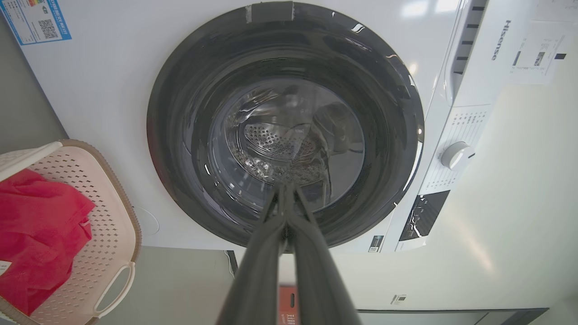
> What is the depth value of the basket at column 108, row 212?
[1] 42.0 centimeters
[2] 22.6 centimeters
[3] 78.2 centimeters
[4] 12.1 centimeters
[1]
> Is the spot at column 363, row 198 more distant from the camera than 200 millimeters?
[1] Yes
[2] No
[1]
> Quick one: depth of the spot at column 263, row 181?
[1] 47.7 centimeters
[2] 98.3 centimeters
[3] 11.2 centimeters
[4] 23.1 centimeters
[1]
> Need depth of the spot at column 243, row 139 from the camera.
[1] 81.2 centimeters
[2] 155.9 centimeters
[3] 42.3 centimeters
[3]
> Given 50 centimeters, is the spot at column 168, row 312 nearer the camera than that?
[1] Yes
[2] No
[2]
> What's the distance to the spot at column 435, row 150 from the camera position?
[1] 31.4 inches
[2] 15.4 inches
[2]
